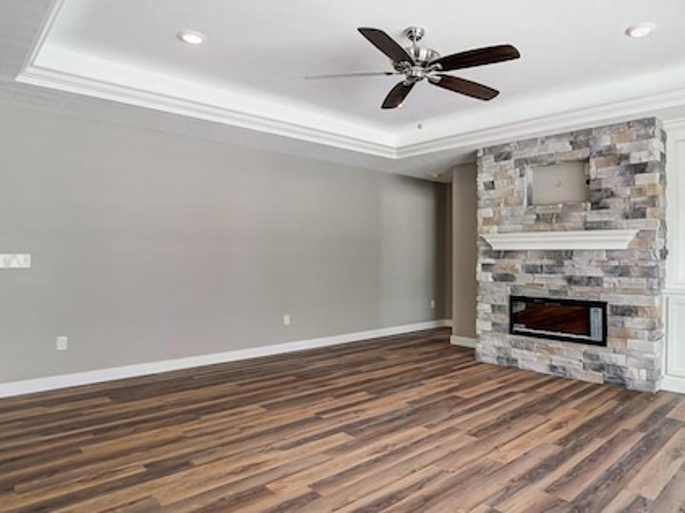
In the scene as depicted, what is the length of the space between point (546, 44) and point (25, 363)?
5.22 m

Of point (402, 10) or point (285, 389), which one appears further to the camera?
point (285, 389)

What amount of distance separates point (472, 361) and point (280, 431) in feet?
9.20

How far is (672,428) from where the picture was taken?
3205 millimetres

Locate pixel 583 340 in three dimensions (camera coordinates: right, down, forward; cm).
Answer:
(246, 86, 455)

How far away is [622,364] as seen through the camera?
425cm

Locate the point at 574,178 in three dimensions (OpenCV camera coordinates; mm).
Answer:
(2463, -824, 4704)

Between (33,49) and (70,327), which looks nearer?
(33,49)

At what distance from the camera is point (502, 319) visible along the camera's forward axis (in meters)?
5.31

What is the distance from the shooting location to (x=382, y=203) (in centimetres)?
733

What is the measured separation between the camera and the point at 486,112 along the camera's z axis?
5.01 metres

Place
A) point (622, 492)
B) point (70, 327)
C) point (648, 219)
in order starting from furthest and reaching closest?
point (70, 327)
point (648, 219)
point (622, 492)

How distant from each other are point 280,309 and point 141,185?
2178mm

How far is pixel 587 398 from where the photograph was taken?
394cm

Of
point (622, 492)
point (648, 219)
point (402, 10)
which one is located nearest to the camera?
point (622, 492)

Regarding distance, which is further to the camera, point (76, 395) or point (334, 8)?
point (76, 395)

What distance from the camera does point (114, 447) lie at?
11.0 feet

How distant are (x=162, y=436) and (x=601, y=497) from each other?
2.82 meters

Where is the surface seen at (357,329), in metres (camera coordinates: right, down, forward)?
(0.25, 1.07, 7.06)

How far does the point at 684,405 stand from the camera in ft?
12.1

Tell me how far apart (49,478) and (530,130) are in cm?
475

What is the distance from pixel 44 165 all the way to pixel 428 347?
4.70 m

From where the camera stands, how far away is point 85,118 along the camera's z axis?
4.96 metres
